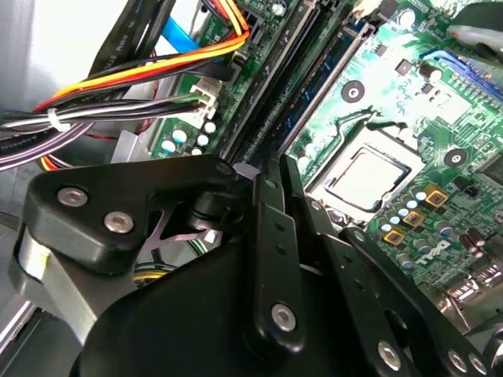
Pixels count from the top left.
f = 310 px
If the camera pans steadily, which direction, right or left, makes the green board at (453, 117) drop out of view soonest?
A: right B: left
B
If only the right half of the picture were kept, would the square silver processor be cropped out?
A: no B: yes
A
